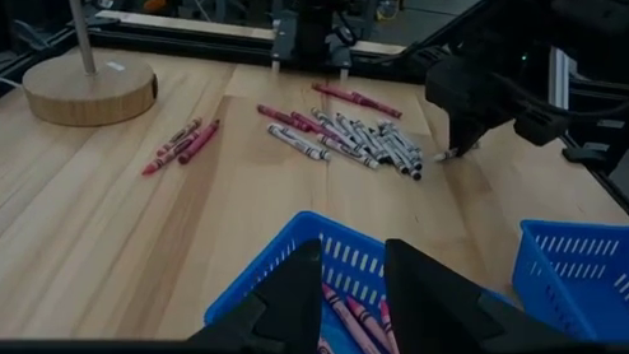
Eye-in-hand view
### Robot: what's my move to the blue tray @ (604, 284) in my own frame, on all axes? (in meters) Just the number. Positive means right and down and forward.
+0.230, +0.141, +0.205

